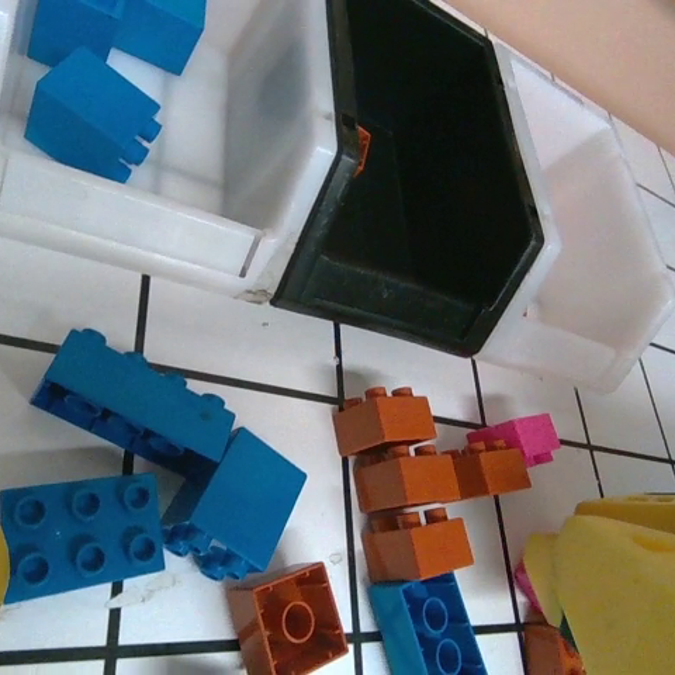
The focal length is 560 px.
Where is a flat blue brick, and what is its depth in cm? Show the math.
Position in the image: (79, 536)
Edges: (73, 481), (86, 587)
Size in the image = √((86 - 73)² + (587 - 481)²) = 107 px
Real size ≈ 3.1 cm
Depth = focal length × real size / size in the image = 560 × 3.1 / 107 = 16.2 cm
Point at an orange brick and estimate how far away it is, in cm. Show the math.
Position in the image: (287, 619)
Edges: (238, 639), (338, 610)
Size in the image = √((338 - 238)² + (639 - 610)²) = 104 px
Real size ≈ 3.7 cm
Depth = focal length × real size / size in the image = 560 × 3.7 / 104 = 19.9 cm
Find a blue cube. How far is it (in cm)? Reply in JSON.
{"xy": [241, 499], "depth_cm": 18.7}
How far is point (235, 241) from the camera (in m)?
0.213
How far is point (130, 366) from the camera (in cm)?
18.4
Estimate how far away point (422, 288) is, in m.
0.257
